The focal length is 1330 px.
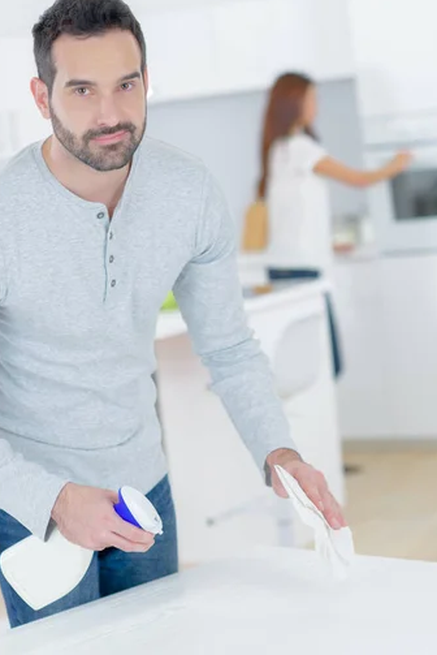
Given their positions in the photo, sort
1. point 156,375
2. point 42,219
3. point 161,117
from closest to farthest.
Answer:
point 42,219, point 156,375, point 161,117

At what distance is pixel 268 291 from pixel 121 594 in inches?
93.3

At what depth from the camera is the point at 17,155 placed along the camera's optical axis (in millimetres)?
1801

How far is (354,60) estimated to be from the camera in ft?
17.1

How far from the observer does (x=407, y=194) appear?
17.1 ft

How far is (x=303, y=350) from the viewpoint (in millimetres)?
3859

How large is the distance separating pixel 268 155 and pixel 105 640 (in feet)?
11.8

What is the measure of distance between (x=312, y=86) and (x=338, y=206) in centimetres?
120

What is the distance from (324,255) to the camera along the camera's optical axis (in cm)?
503

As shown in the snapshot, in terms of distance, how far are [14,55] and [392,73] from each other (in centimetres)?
173

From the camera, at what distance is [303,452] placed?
414 centimetres

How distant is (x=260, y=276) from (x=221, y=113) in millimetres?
1286

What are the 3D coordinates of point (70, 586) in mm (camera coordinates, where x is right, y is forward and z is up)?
(-176, 1595, -309)

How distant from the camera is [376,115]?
17.0 feet

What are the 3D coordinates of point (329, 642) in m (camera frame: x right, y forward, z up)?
(0.12, 1.42, -0.34)

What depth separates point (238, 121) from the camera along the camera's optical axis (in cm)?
614

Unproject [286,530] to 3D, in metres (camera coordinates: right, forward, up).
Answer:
(0.20, 3.88, -0.59)

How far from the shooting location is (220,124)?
6.20 metres

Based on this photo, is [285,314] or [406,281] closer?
[285,314]

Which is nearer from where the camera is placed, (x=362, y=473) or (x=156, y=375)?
(x=156, y=375)

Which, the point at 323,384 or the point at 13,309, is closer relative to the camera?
the point at 13,309

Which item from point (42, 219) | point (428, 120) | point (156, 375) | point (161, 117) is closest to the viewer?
point (42, 219)

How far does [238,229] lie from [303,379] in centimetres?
244
